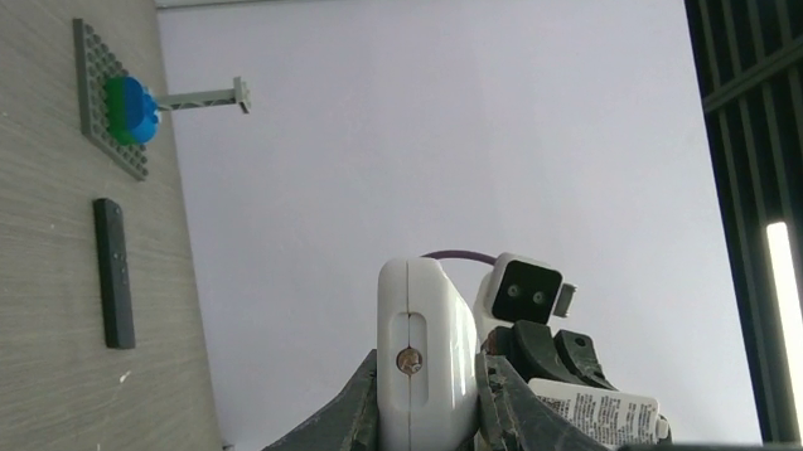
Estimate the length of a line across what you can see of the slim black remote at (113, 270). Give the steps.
Actual size ~ 14.8 cm
Opposite edges: (106, 200), (121, 347)
Apparent size = sqrt((121 - 106)**2 + (347 - 200)**2) = 148 px
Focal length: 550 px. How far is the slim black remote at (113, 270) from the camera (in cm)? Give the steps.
Depth = focal length * actual size / apparent size = 550 * 14.8 / 148 = 55.0 cm
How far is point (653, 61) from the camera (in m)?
0.999
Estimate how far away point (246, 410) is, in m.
0.860
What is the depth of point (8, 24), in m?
0.437
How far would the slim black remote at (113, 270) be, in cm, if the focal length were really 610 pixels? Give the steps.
Depth = focal length * actual size / apparent size = 610 * 14.8 / 148 = 61.0 cm
